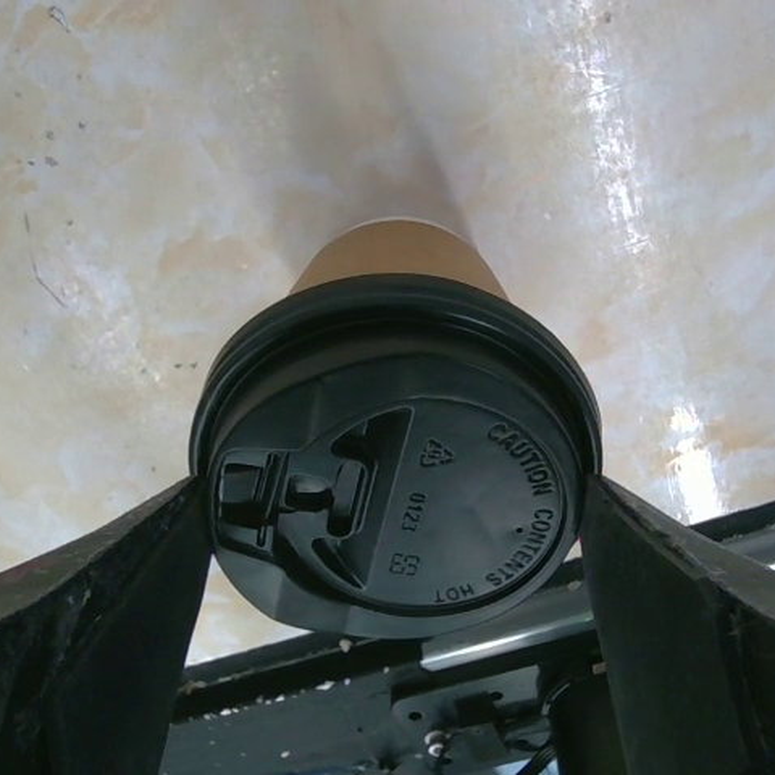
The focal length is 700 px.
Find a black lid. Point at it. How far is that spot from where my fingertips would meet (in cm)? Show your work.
Where the fingertips would meet: at (396, 488), depth ≈ 14.9 cm
Black lid: at (397, 427), depth ≈ 13.0 cm
Ahead = object depth - fingertip depth = 13.0 - 14.9 = -1.9 cm
Right of the fingertips ≈ 0.1 cm
Down from the fingertips ≈ -1.4 cm
Straight-line distance = √(ahead² + right² + down²) = √((-1.9)² + 0.1² + (-1.4)²) = 2.4 cm
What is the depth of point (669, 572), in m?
0.098
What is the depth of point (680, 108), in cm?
19.8
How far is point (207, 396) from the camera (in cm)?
13.8
